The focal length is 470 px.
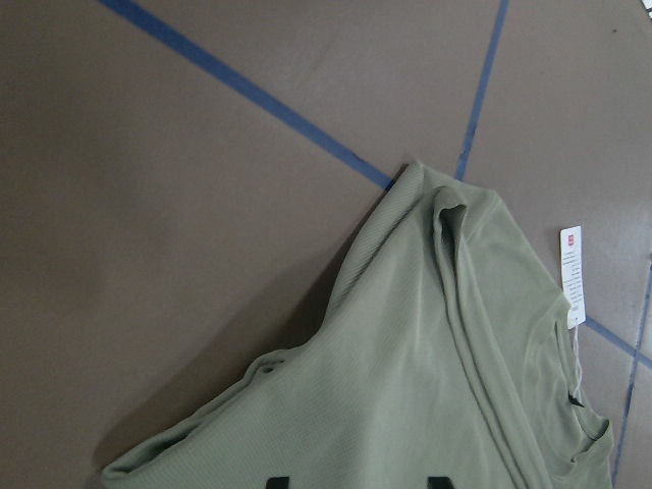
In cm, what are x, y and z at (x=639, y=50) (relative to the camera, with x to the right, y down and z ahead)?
(30.9, -19.5, 46.5)

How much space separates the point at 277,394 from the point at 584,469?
1.166ft

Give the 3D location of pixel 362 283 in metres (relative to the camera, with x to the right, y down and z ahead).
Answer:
(0.020, 0.021, 0.268)

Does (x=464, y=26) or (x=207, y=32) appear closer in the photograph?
(x=207, y=32)

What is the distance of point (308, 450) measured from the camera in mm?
238

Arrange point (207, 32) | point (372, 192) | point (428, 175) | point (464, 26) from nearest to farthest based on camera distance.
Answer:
point (207, 32)
point (372, 192)
point (428, 175)
point (464, 26)

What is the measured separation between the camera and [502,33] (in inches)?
13.45

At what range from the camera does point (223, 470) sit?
217 millimetres

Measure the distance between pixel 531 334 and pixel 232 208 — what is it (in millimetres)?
264

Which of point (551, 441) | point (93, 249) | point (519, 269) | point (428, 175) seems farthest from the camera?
point (551, 441)

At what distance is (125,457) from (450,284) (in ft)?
0.691

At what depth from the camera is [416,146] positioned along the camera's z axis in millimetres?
293

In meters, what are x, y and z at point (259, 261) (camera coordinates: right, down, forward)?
(-0.034, 0.007, 0.236)

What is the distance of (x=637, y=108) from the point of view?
469 mm

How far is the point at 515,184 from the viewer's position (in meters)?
0.356

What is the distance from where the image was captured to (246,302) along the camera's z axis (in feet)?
0.766

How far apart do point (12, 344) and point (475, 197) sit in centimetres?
27.5

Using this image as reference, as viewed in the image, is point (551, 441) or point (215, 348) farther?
point (551, 441)

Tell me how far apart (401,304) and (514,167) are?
0.152 metres

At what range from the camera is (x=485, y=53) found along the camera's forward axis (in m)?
0.332

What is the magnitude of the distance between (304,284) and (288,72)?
109 mm

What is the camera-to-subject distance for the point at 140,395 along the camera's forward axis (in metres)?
0.206

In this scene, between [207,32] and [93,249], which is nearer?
[93,249]
